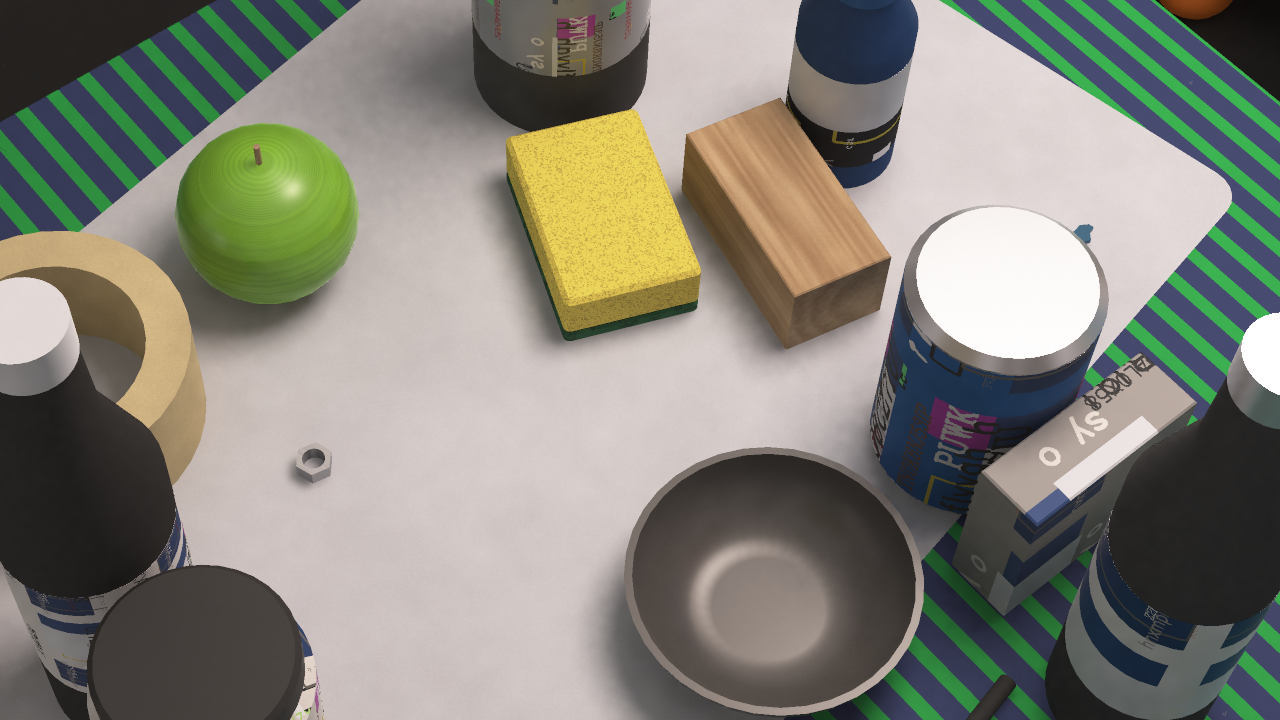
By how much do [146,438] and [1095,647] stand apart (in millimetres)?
330

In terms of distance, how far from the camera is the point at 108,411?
0.719 metres

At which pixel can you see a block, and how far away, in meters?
(784, 223), 0.933 meters

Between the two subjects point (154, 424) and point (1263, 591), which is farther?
point (154, 424)

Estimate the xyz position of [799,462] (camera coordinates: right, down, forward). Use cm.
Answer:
(6.1, 3.9, 88.7)

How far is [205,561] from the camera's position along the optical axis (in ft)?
2.906

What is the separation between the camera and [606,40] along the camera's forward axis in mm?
957

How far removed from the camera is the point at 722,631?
0.873m

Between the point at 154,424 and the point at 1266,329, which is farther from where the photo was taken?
the point at 154,424

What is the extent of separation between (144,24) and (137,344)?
46.7cm

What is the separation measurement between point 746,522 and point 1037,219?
0.161m

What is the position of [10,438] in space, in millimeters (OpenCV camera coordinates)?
(-188, 23, 697)

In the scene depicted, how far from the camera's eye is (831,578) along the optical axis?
88.7 centimetres

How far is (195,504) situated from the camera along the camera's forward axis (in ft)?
2.949

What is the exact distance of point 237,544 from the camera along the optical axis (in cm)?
89.0

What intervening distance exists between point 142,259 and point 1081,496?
1.206 ft

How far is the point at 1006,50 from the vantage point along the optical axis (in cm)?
103.8

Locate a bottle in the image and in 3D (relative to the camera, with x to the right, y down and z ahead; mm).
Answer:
(72, 489), at (-173, 40, 712)
